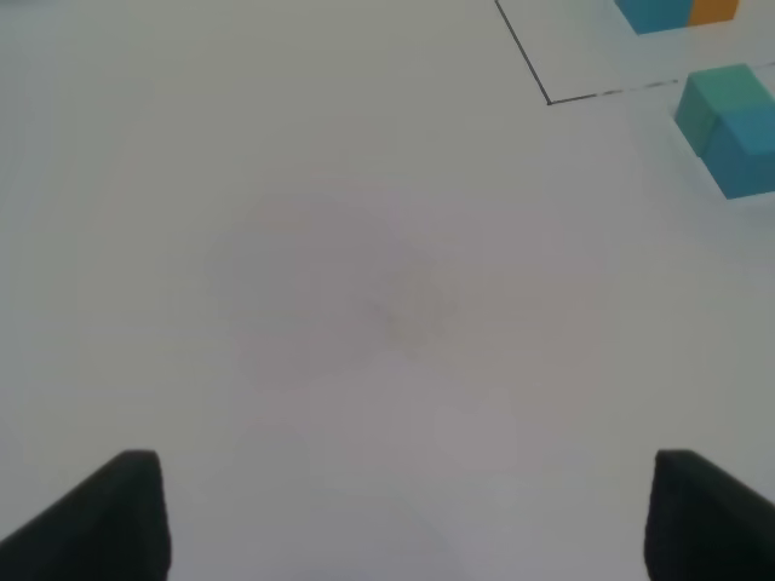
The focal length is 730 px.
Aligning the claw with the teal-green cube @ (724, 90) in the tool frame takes 21.2 centimeters to the right and 1.0 centimeters up.
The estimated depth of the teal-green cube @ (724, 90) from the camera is 47.8 centimeters.
